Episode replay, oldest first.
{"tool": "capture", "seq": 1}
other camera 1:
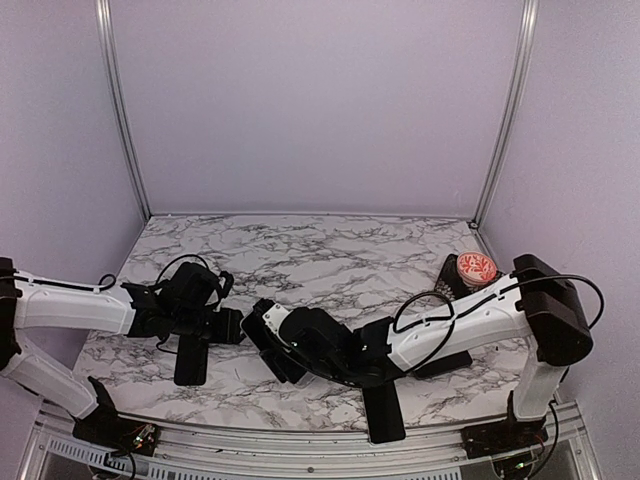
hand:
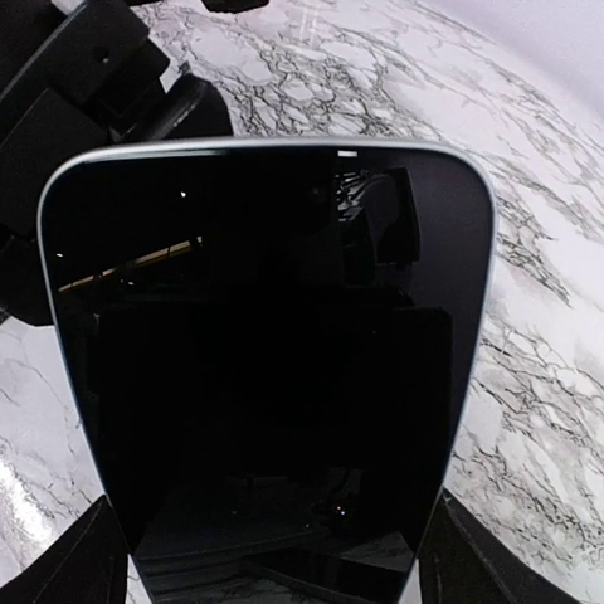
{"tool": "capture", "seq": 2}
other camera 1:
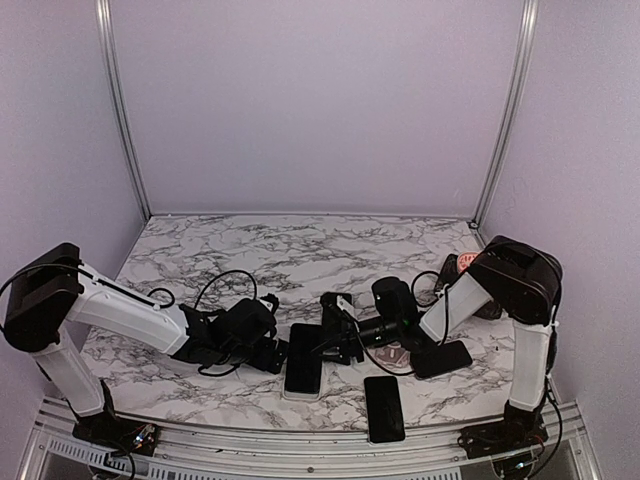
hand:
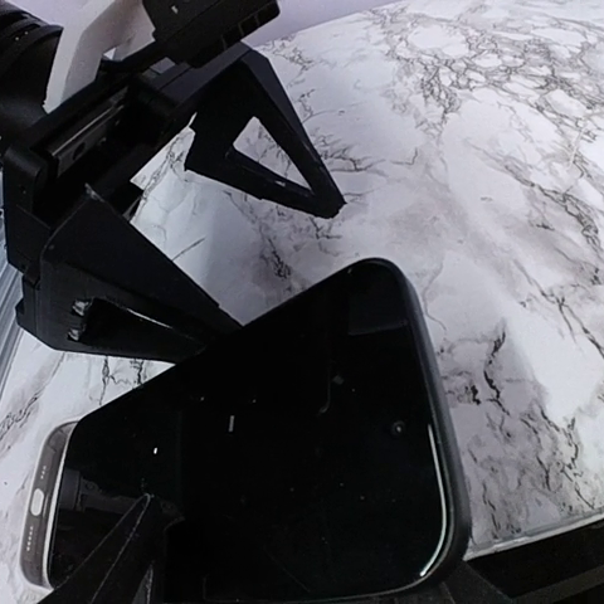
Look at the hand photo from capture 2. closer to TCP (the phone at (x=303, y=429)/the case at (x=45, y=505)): The phone.
